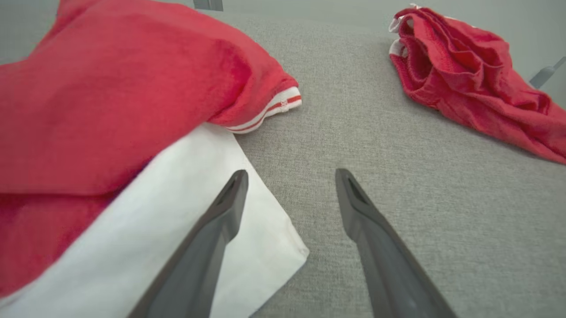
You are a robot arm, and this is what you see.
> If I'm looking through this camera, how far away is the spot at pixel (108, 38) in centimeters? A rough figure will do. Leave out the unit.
11
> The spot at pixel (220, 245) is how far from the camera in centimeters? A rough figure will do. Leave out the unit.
8
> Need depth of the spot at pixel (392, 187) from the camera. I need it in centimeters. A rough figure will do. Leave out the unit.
14
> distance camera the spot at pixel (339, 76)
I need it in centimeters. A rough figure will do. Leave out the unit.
21
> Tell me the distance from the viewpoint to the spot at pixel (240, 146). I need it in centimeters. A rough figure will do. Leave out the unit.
15
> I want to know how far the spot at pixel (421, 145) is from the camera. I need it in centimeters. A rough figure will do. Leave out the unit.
17
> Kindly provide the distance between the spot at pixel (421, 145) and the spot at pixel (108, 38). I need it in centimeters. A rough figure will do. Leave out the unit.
21
